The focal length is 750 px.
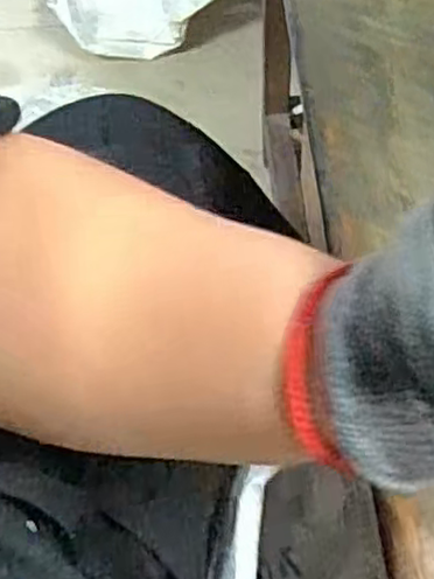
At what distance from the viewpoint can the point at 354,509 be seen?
0.651 meters

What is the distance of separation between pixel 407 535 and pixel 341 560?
1.066ft

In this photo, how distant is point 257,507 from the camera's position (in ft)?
1.597

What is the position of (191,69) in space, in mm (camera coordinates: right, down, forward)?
(-52, -440, 1480)

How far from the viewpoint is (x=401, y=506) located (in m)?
0.357

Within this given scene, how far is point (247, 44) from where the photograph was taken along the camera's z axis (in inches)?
57.27

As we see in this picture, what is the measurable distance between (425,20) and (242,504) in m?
0.339

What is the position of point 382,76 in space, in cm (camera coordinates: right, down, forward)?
(10.9, -14.1, 47.8)

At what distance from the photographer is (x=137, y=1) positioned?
1.527 m

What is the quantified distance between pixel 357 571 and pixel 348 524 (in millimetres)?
35

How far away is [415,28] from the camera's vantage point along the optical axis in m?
0.491

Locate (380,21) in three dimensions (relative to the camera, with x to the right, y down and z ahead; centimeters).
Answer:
(11.4, -18.7, 49.7)

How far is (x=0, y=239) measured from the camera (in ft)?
0.928

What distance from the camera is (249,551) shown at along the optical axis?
18.92 inches

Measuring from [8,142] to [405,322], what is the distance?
7.75 inches

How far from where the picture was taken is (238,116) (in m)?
1.491
